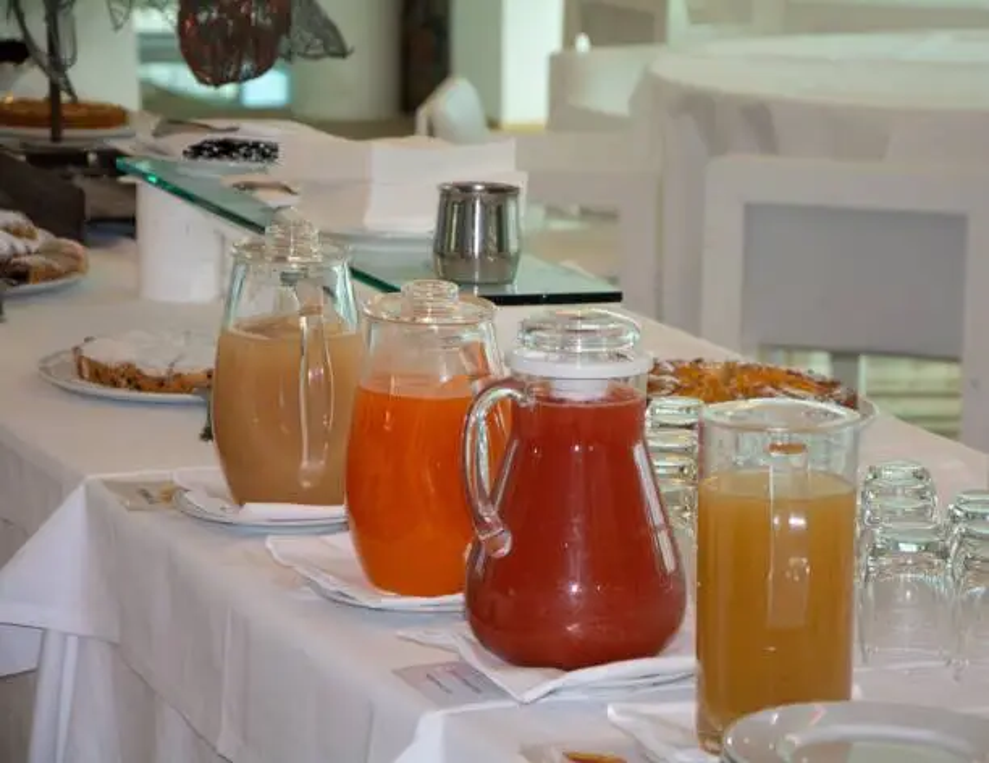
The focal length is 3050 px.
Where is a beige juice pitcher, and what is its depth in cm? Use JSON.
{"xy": [286, 369], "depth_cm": 254.3}
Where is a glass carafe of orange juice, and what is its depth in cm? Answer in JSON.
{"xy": [774, 558], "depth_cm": 201.7}
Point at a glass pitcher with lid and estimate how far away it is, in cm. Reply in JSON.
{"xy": [572, 503], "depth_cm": 213.1}
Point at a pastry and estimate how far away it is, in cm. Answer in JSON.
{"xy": [744, 382], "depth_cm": 291.0}
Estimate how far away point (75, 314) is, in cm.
364.2
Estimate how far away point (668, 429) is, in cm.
247.5
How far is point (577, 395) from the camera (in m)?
2.148
